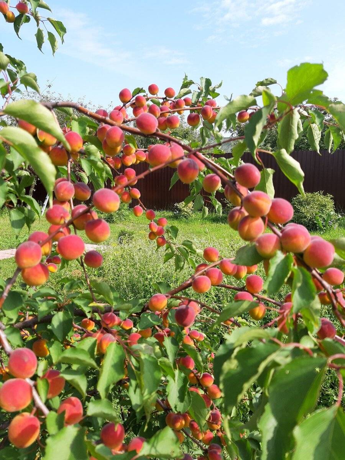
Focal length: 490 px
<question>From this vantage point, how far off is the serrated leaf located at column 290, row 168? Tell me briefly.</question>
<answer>Somewhere near 58.4 cm.</answer>
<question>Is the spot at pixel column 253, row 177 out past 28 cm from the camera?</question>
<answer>yes</answer>
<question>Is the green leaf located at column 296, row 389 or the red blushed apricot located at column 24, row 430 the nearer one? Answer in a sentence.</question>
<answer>It looks like the green leaf is nearer.</answer>
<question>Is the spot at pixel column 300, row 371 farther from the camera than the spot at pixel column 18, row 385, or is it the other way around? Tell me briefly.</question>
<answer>The spot at pixel column 18, row 385, by depth.</answer>
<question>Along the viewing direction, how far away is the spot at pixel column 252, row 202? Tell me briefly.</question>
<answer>About 50.6 cm.</answer>
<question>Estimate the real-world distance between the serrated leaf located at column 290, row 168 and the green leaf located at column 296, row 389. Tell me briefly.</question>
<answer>26.2 cm or so.</answer>
